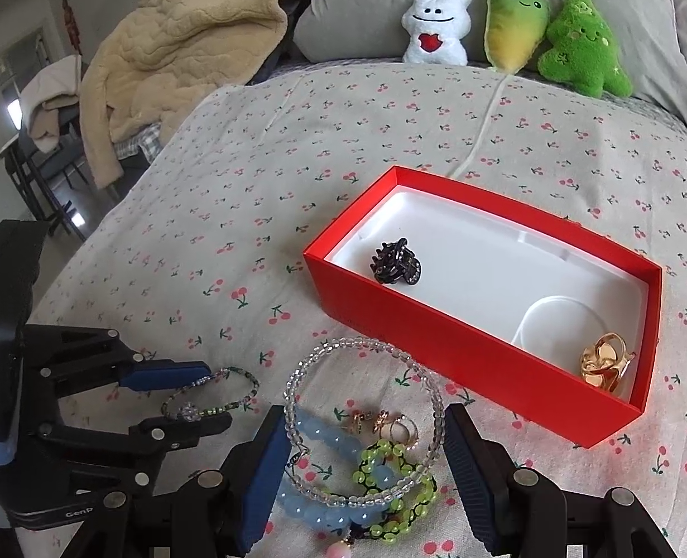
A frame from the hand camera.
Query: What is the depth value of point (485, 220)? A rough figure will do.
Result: 19 cm
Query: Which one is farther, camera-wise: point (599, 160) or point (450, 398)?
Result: point (599, 160)
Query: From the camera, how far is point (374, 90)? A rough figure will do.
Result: 40 cm
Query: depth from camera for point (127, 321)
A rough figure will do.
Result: 25 cm
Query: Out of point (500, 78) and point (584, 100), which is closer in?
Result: point (584, 100)
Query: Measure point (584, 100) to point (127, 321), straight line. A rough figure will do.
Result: 53 cm
